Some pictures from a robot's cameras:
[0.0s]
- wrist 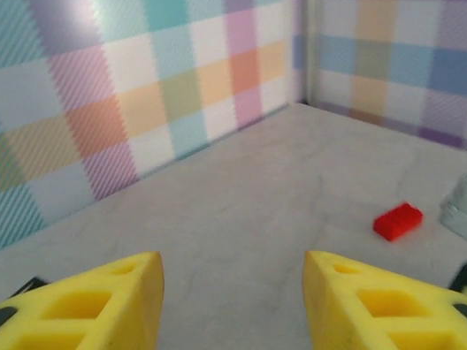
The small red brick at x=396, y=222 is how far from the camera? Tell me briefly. Depth: 0.467 m.
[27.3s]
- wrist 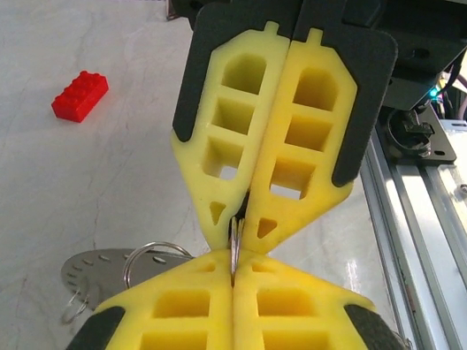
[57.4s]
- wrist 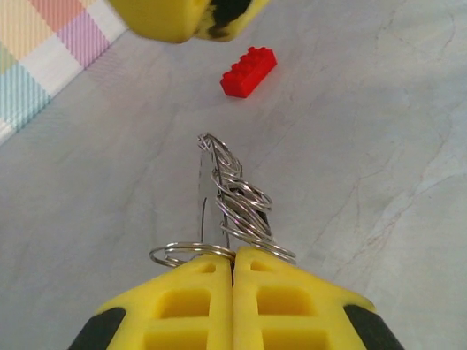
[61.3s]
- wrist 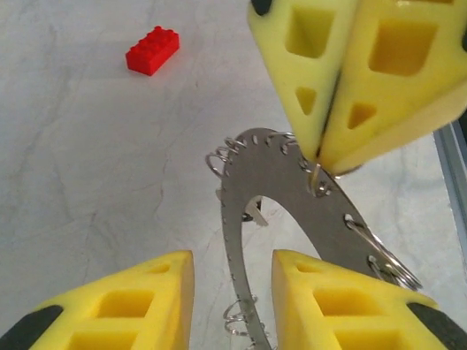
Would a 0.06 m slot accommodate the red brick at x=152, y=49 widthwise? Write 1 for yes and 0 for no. 1
